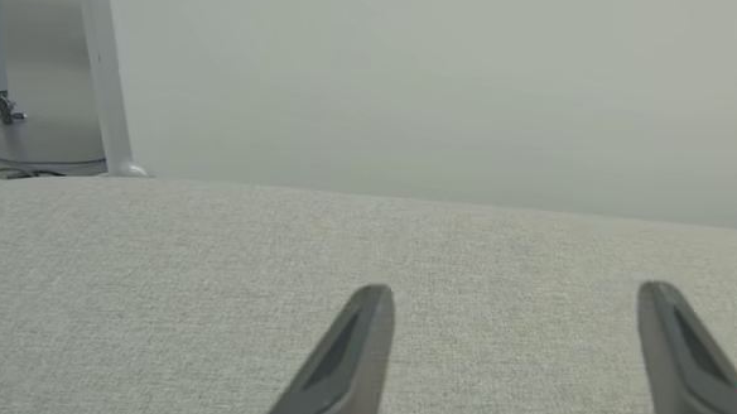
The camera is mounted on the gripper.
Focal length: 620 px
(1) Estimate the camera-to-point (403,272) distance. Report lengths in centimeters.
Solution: It's 34.7 centimeters away.
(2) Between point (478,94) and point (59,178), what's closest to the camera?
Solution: Point (59,178) is in front.
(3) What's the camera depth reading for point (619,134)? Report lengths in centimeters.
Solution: 62.1 centimeters.
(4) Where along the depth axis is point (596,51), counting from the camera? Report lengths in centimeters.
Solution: I'd estimate 58.8 centimeters.
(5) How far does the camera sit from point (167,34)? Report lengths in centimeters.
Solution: 63.8 centimeters.
